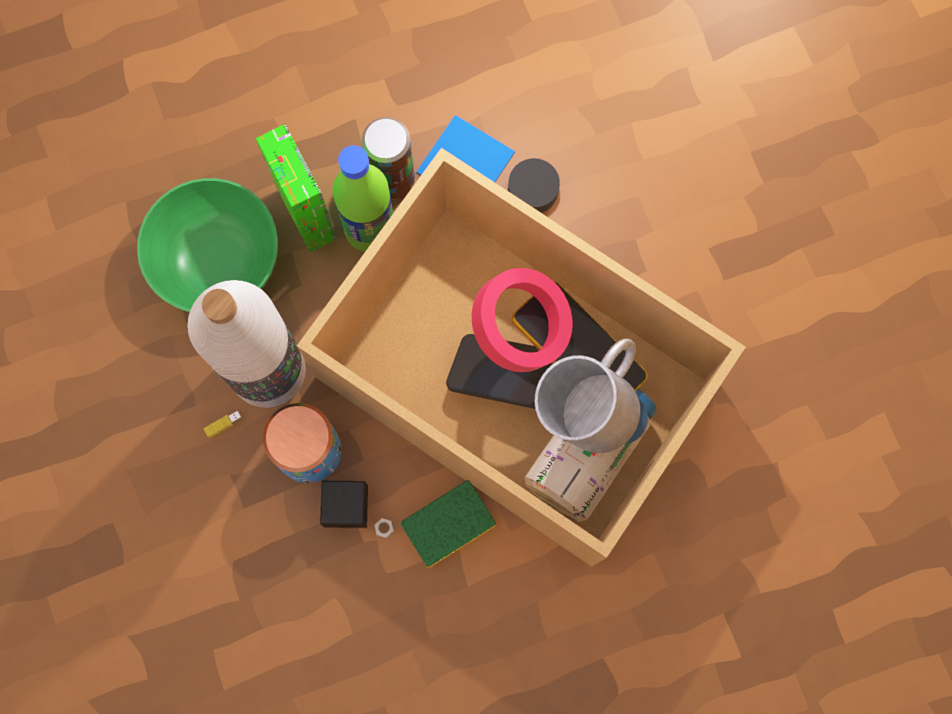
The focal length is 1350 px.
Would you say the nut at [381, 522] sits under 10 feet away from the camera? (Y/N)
Y.
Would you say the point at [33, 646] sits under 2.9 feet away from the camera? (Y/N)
N.
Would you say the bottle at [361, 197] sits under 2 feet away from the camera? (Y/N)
N.
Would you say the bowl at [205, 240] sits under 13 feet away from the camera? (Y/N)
Y.
